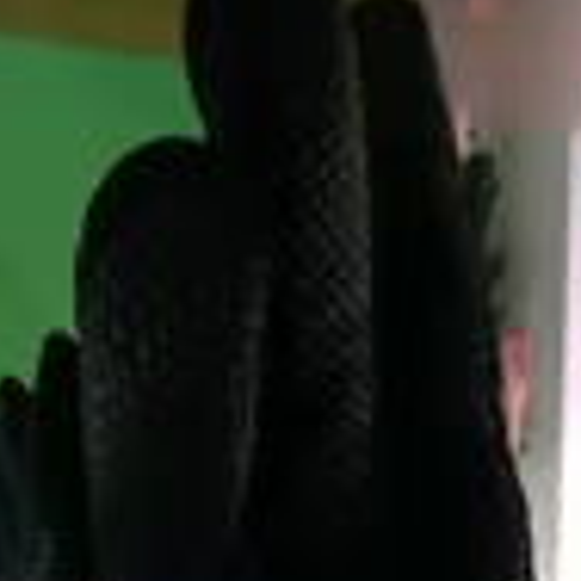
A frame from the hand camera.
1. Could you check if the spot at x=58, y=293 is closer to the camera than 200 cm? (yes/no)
yes
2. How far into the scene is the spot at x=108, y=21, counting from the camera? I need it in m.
0.337 m
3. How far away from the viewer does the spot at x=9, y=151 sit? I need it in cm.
112.2 cm
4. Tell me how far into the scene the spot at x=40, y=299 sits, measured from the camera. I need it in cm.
114.2 cm
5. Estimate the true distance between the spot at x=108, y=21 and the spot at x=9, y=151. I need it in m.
0.866 m
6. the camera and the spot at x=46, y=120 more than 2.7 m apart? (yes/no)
no
